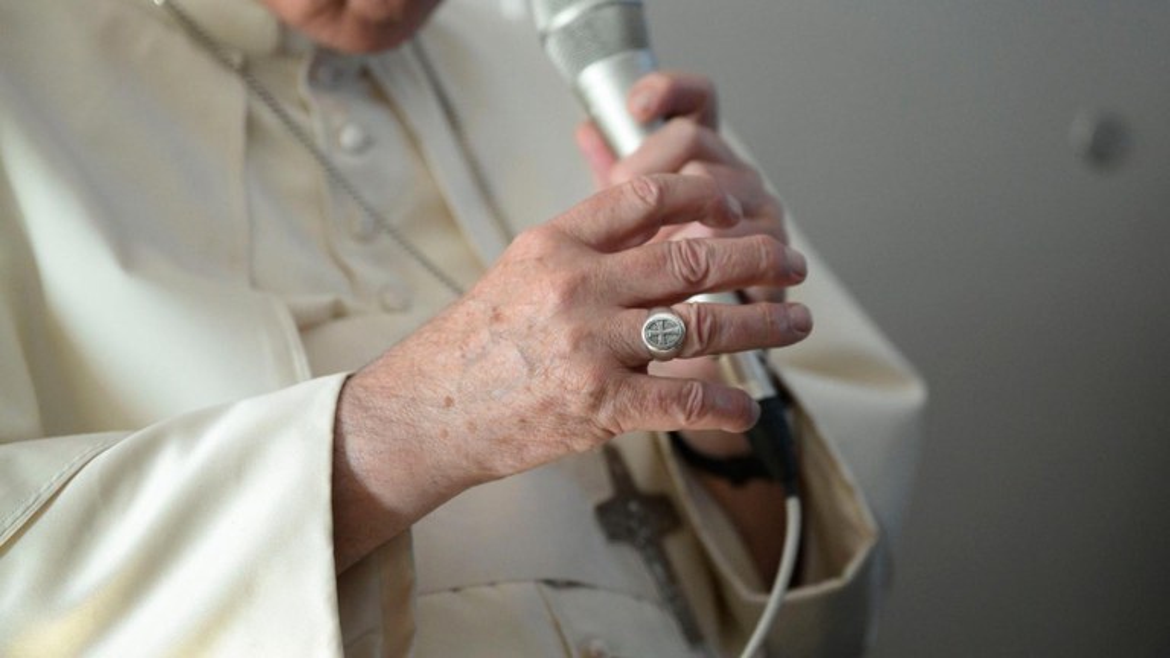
Q1. How far does the camera sit from the black strap at (721, 463)?
Options: 0.659 m | 0.303 m
A1. 0.659 m

Q2. How far into the scene is the crucifix figure at (646, 535), counting from the camera?
Options: 0.639 m | 1.096 m | 0.372 m
A2. 0.639 m

Q3. What is the direct line distance between the crucifix figure at (646, 535) and the black strap at (721, 463)?
Options: 0.191 m | 0.048 m | 0.096 m | 0.380 m
A3. 0.048 m

